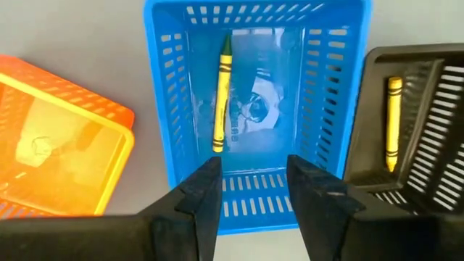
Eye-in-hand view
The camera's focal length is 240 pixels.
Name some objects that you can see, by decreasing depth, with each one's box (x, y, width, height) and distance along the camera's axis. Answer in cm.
- black plastic basket: [344, 44, 120, 170]; 21.3 cm
- orange plastic basket: [0, 55, 134, 163]; 19.2 cm
- yellow crayon: [386, 77, 16, 95]; 18.6 cm
- blue plastic basket: [144, 0, 226, 234]; 18.3 cm
- yellow crayon: [212, 35, 20, 117]; 16.7 cm

